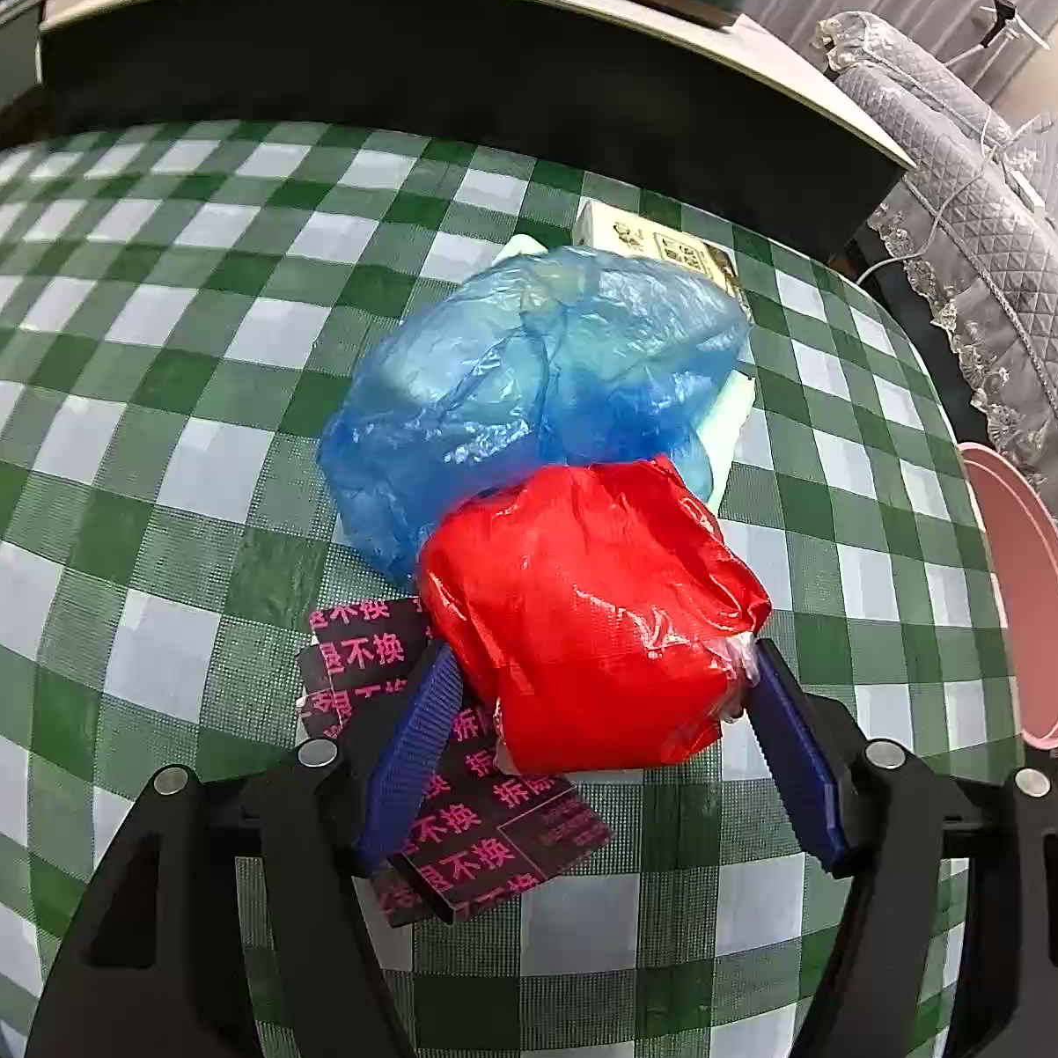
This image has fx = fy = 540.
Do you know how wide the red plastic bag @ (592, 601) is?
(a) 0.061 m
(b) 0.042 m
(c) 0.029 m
a
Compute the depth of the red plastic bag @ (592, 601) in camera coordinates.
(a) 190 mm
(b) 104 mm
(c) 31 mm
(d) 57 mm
b
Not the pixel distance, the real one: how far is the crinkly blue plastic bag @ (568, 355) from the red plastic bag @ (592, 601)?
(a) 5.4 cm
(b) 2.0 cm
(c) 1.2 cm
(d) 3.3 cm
a
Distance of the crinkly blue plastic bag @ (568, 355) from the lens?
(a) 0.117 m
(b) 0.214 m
a
